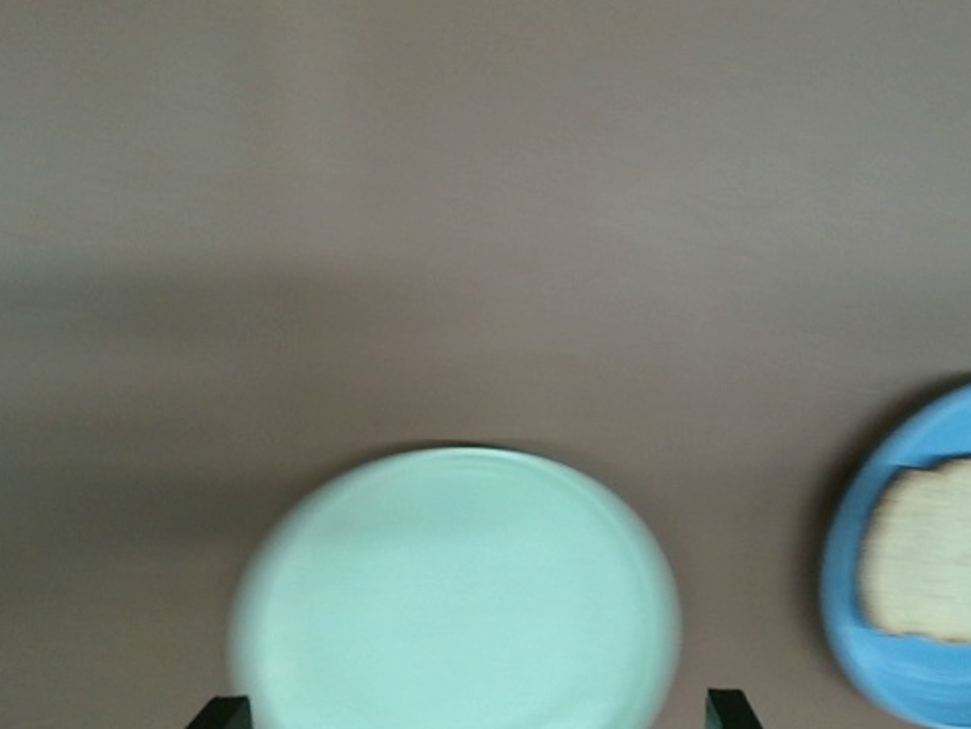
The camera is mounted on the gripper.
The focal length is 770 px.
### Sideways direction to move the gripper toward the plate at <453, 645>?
left

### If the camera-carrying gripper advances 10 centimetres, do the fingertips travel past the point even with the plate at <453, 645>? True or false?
false

